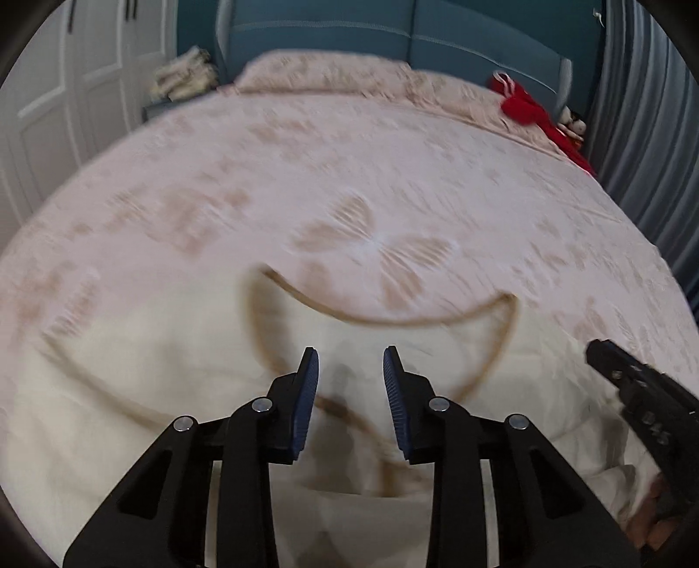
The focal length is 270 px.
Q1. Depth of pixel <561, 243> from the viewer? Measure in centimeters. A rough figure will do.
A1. 30

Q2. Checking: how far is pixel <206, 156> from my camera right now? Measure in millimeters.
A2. 342

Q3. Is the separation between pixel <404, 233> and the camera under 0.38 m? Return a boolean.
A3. true

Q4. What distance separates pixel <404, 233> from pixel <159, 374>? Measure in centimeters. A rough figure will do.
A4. 23

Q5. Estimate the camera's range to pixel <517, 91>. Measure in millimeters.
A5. 823

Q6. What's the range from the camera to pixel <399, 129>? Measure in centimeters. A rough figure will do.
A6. 51

